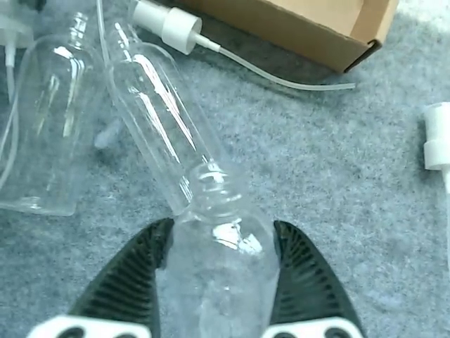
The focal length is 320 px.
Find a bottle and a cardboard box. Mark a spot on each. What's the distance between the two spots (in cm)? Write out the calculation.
Bottle: at (47, 127), depth ~ 19.1 cm
Cardboard box: at (336, 33), depth ~ 17.6 cm
Offset across the image ~ 17.6 cm
Depth offset = 19.1 - 17.6 = 1.5 cm
Total distance = sqrt(offset across the image**2 + depth offset**2) = sqrt(17.6**2 + 1.5**2) = 17.7 cm
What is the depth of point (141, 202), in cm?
19.3
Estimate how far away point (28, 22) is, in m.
0.20
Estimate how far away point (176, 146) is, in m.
0.16
